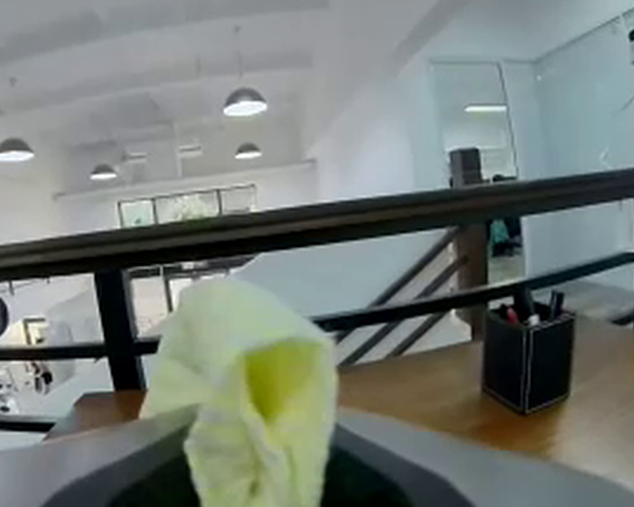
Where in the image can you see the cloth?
[243, 409]

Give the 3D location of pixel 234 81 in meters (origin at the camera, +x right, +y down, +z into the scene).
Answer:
(-1.428, -3.098, 5.867)

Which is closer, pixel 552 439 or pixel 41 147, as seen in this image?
pixel 552 439

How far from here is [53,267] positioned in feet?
2.05

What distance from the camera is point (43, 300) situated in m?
6.29

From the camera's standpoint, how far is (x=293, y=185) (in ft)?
24.17

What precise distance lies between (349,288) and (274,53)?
4482mm

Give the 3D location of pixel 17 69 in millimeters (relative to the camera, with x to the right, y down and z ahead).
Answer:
(-4343, -2698, 3752)

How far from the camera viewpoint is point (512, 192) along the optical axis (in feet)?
2.56

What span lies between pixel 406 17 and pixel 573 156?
2.44 meters

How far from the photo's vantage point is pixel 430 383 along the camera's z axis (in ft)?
1.82

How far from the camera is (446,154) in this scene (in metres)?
3.67

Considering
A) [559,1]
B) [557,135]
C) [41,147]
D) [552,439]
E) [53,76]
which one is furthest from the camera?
[41,147]

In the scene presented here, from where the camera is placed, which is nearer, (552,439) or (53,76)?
(552,439)

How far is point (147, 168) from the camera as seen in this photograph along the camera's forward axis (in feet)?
22.10

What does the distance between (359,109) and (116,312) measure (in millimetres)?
4587

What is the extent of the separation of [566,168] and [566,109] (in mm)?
634

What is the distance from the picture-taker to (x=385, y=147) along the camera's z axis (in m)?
4.03
